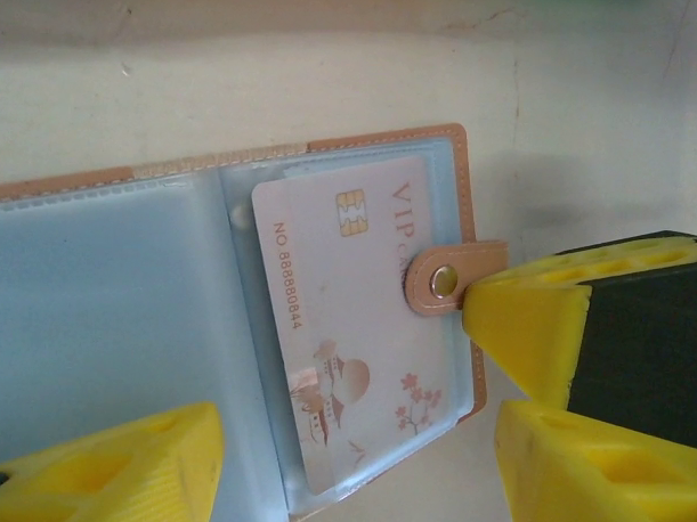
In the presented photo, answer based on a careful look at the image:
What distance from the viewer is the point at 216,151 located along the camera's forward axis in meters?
0.104

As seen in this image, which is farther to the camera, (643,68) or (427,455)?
(643,68)

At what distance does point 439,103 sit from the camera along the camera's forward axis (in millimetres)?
142

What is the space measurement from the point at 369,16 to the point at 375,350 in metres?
0.094

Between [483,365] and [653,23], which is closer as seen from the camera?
[483,365]

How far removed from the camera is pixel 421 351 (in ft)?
0.465

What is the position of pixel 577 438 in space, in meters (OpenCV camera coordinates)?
(0.037, 0.029, 0.072)

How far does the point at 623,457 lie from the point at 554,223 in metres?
0.134

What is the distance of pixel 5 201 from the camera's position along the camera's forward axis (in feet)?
0.263

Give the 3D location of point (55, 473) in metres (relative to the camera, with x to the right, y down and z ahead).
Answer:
(-0.043, 0.031, 0.066)

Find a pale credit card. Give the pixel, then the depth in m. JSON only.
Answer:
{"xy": [350, 315], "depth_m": 0.123}

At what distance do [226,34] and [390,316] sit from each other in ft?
0.278

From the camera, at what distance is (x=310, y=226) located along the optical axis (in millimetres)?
114

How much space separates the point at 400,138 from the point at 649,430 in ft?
0.323

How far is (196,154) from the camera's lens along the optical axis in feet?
0.333

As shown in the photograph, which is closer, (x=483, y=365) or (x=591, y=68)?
(x=483, y=365)

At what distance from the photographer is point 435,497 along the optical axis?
0.547ft

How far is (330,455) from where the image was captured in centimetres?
12.6
